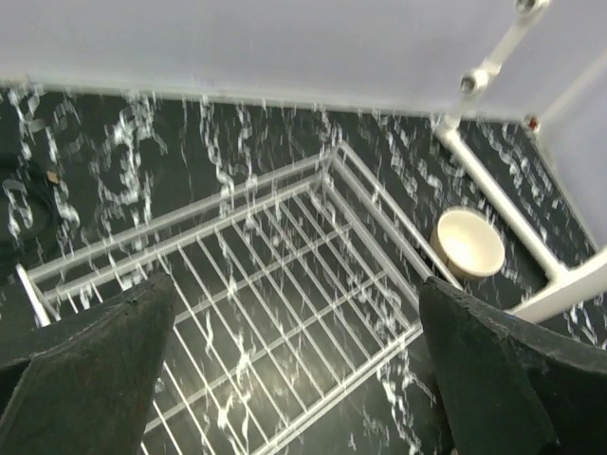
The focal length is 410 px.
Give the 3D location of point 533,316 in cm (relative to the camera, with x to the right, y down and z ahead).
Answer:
(30.9, 11.9, 54.6)

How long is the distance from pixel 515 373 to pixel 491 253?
0.615 m

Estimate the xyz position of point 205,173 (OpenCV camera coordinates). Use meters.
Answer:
(-0.152, -0.083, 0.638)

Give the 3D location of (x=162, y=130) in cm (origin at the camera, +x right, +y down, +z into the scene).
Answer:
(-22.6, -15.6, 65.9)

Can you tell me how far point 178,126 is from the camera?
0.671 meters

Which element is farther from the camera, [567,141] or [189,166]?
[567,141]

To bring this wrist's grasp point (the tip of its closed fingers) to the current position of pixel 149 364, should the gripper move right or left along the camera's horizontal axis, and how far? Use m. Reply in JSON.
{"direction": "left", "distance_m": 0.044}

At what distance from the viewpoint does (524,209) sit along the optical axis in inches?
31.78

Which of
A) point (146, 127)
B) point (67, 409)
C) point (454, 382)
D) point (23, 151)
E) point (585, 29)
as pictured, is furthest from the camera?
point (585, 29)

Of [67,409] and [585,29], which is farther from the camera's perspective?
[585,29]

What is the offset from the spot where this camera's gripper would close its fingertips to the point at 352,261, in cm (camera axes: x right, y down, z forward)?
(7.8, 3.3, 48.1)

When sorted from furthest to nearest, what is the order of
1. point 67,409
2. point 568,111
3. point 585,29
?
point 568,111 > point 585,29 > point 67,409

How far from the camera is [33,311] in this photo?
46.9 cm

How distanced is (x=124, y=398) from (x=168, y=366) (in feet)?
1.336

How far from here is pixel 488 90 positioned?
2.905 ft

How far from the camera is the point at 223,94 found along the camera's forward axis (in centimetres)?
73.7

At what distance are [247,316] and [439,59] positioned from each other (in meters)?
0.605

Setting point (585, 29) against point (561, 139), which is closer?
point (585, 29)

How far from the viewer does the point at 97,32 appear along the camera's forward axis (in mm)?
610

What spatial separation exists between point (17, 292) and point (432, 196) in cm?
64.9

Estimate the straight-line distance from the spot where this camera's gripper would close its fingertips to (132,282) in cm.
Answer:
43.0

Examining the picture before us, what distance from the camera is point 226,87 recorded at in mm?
736

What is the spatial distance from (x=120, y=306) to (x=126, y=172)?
1.797ft

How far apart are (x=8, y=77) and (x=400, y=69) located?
0.669 metres

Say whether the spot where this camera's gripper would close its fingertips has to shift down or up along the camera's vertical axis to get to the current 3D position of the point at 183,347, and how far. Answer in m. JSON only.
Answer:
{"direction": "down", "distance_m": 0.127}

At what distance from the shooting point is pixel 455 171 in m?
0.805

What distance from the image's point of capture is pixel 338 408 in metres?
0.513
